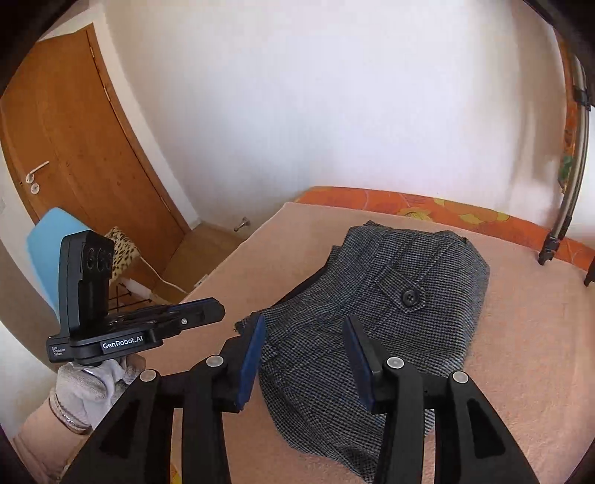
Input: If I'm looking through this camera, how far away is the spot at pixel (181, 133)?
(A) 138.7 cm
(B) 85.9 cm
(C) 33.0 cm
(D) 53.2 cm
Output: B
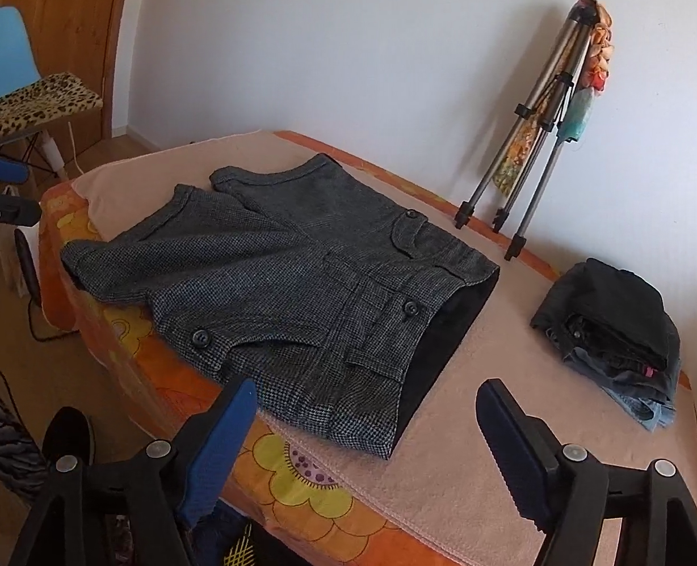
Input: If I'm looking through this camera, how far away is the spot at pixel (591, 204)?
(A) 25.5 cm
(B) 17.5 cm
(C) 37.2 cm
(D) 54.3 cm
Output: D
